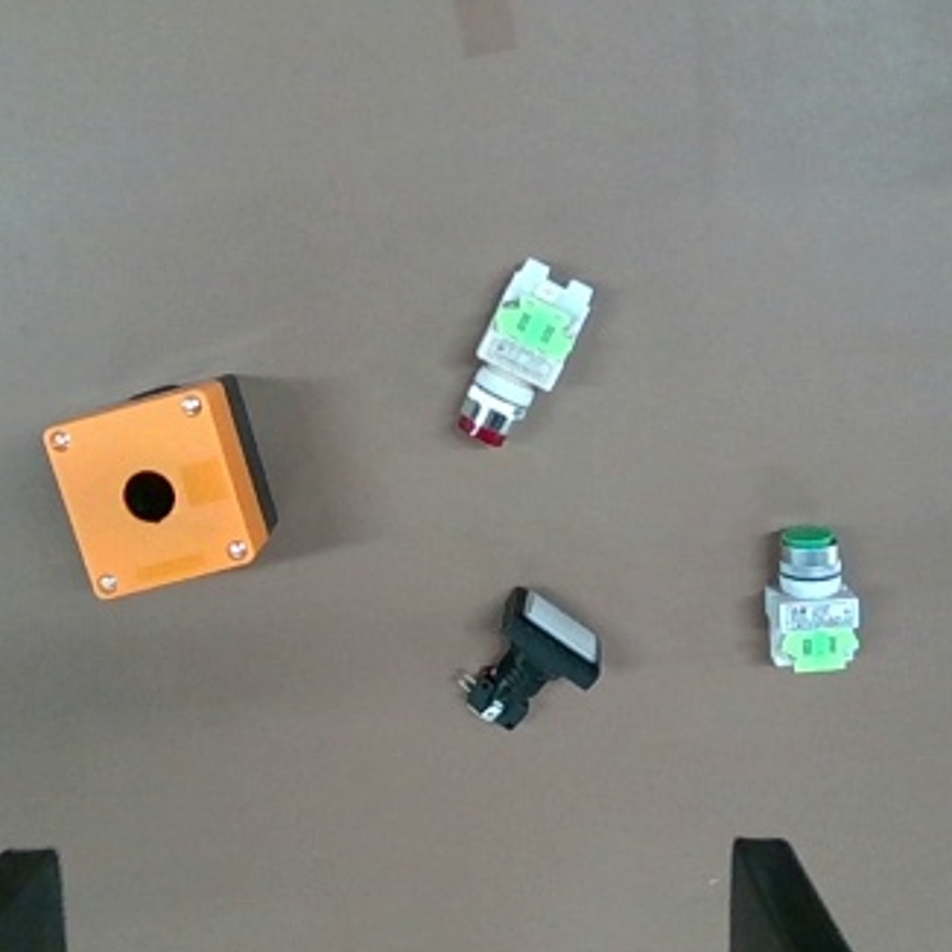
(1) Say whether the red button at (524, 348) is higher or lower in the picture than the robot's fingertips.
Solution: higher
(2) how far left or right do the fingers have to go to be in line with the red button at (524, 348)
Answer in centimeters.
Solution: right 3.1
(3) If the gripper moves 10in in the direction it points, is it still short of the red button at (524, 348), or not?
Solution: yes
